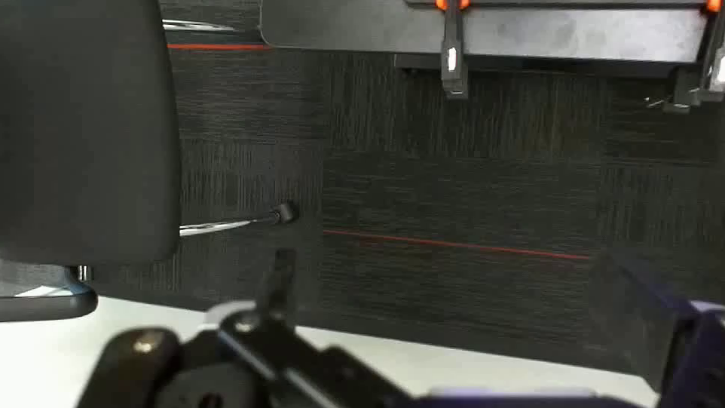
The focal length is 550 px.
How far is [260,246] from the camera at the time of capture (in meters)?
1.400

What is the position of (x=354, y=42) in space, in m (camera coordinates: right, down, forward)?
(-0.008, -0.157, 0.538)

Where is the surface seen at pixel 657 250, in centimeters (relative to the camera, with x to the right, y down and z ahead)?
(61.2, 9.6, 117.6)

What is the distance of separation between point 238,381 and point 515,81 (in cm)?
119.2

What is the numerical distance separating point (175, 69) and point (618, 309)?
1.434m

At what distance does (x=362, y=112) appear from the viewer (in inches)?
51.21

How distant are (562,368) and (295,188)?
0.729 metres

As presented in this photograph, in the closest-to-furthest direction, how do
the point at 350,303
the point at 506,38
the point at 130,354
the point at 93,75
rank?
1. the point at 130,354
2. the point at 506,38
3. the point at 93,75
4. the point at 350,303

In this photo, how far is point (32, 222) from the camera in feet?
2.945

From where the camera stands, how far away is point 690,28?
47.2cm

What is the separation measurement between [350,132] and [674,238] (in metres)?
0.730

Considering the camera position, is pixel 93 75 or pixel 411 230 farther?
pixel 411 230

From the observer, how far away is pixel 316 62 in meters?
1.320

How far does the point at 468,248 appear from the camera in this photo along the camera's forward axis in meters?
1.271

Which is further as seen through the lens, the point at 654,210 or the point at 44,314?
the point at 654,210

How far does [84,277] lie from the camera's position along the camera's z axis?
151.2 cm

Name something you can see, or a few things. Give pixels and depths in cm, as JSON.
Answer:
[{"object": "chair", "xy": [80, 121], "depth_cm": 85.7}]

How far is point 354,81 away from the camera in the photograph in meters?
1.299
